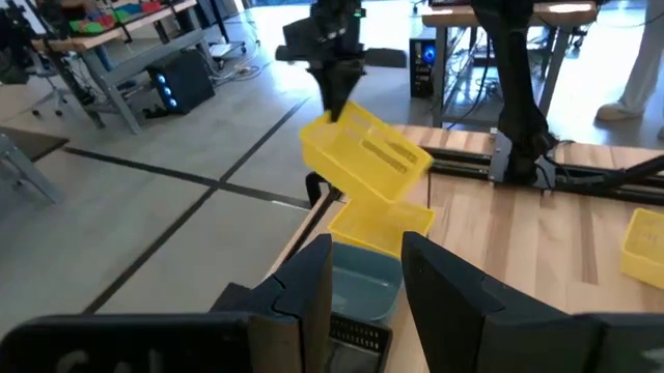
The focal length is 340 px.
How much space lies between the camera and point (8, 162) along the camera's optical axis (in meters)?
2.345

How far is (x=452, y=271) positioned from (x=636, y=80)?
2.860 m

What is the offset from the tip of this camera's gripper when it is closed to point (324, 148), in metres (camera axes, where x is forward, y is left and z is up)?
(0.378, 0.026, 0.079)

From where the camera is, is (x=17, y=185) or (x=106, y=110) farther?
(x=106, y=110)

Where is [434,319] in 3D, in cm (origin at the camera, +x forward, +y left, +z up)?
(8.0, -2.4, -3.1)

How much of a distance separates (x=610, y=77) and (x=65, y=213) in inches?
171.76

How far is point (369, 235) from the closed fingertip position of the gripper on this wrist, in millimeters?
519

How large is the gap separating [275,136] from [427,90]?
4.503 ft

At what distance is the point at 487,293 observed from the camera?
6.6cm

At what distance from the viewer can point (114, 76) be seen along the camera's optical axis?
2.949 meters

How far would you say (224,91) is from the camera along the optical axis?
3.714 m

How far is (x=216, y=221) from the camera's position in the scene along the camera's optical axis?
2.092 m

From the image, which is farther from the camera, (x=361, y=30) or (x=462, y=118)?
(x=462, y=118)

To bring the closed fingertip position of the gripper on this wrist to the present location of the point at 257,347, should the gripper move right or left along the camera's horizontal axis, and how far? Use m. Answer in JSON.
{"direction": "left", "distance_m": 0.019}

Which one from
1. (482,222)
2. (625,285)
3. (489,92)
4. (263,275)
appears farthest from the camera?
(489,92)

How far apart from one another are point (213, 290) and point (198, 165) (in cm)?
125.7

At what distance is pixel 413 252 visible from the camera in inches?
3.65

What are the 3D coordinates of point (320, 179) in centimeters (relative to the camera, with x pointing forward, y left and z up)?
(79.7, 3.6, 2.4)

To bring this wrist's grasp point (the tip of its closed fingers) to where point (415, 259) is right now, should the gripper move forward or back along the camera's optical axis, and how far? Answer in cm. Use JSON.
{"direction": "back", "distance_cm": 1.9}

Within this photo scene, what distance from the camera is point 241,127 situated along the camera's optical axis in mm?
3008

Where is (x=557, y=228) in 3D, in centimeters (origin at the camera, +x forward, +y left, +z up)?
(62.6, -41.8, -7.3)

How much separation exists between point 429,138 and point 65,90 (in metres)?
4.752

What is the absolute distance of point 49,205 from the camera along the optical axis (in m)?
2.533

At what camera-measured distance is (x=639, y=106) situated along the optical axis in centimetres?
218.2

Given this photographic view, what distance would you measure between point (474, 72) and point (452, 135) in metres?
2.416

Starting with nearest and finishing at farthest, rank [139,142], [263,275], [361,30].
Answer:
[361,30]
[263,275]
[139,142]
